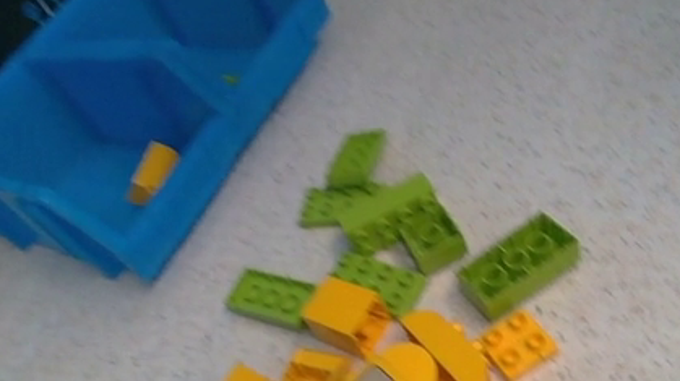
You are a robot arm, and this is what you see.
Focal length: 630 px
The displacement taking the lime-green lego near [537, 253] to the long green brick near [400, 286], expressed in the camera's left/right, up/down and forward/back, is 0.073 m left, 0.019 m down and 0.038 m forward.
With respect to the long green brick near [400, 286], the orange lego near [515, 342] is positioned to the right in the frame.
The vertical direction in the picture that takes the lime-green lego near [537, 253] to the orange lego near [515, 342] is down.
